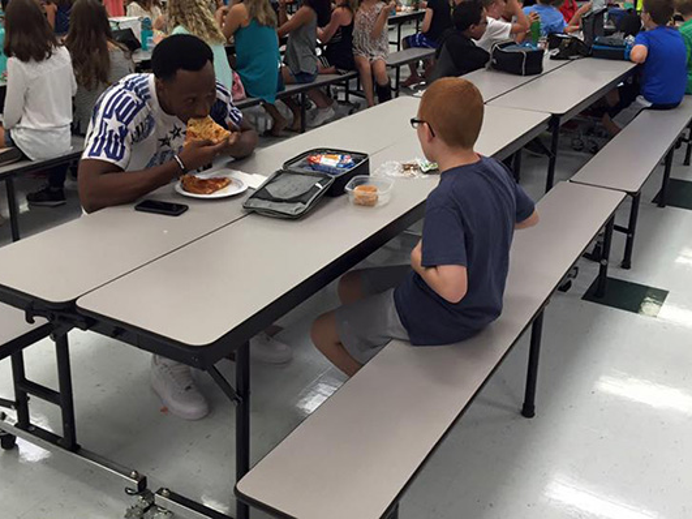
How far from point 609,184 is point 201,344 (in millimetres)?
2628

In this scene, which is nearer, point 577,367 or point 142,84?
point 142,84

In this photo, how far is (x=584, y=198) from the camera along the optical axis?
11.4 ft

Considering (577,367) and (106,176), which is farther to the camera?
(577,367)

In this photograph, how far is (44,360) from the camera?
2921 mm

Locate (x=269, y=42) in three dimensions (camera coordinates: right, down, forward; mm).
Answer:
(-540, -1524, 5383)

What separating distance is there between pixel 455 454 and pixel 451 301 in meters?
0.73

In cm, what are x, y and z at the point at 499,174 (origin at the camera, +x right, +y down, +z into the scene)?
(42, -23, 211)

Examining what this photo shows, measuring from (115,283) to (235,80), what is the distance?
12.0 ft

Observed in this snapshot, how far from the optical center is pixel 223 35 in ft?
16.6

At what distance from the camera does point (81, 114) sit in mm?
4354

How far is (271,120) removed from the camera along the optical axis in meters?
6.07

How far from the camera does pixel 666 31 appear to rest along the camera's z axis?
16.7 feet

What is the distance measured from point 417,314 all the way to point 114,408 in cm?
117

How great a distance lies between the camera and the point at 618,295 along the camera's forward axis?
11.9ft

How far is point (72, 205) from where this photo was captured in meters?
4.49

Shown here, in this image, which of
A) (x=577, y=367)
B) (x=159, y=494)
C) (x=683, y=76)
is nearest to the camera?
(x=159, y=494)

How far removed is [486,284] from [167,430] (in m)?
1.18

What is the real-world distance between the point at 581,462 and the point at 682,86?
3.49 m

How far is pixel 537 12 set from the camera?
20.4 ft

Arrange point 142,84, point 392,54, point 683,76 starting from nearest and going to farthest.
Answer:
1. point 142,84
2. point 683,76
3. point 392,54

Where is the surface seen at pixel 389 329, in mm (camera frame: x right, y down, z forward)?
(125, 204, 2244)

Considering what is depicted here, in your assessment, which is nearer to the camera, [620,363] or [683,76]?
[620,363]
